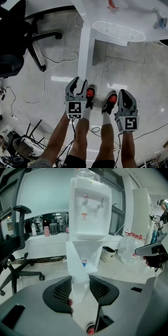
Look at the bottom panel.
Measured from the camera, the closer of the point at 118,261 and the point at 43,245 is the point at 43,245.
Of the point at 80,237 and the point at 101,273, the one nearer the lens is the point at 80,237.
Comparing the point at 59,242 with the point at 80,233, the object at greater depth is the point at 59,242.
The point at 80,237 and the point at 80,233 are 2.7 centimeters apart.
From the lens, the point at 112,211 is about 99.9 centimeters away.
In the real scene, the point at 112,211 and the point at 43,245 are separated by 167.7 centimeters, point to point.
